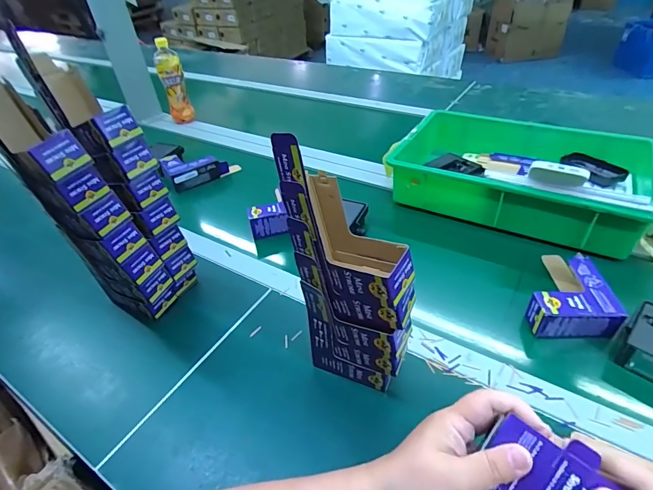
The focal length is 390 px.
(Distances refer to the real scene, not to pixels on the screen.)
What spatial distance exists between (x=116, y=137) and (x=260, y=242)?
1.018 ft

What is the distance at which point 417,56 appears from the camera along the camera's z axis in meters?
1.790

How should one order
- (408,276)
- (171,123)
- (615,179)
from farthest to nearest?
(171,123), (615,179), (408,276)

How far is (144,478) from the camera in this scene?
15.68 inches

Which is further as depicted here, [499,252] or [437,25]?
[437,25]

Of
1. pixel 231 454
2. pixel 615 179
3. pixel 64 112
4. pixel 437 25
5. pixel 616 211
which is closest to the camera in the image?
pixel 231 454

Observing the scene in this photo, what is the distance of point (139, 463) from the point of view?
1.350ft

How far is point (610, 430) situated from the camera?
40.0cm

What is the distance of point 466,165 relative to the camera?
2.477ft

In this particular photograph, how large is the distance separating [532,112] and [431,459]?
1.005 meters

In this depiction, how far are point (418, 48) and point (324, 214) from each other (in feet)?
5.507

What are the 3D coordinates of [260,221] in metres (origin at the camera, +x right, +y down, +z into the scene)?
(-0.118, -0.042, 0.686)

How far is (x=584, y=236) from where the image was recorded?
1.910 ft

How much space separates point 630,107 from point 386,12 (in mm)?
1175

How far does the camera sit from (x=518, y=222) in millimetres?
626

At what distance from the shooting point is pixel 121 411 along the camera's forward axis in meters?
0.458

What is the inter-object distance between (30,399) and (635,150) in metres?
1.017

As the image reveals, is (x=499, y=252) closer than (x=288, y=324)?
No

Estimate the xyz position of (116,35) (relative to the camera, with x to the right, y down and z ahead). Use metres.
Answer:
(-0.562, -0.562, 1.033)

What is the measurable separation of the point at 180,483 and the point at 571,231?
61.9 centimetres

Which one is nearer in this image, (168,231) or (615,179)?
(168,231)

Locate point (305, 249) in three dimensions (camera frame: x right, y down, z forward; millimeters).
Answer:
(-20, 4, 358)

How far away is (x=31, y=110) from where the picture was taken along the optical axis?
430 mm
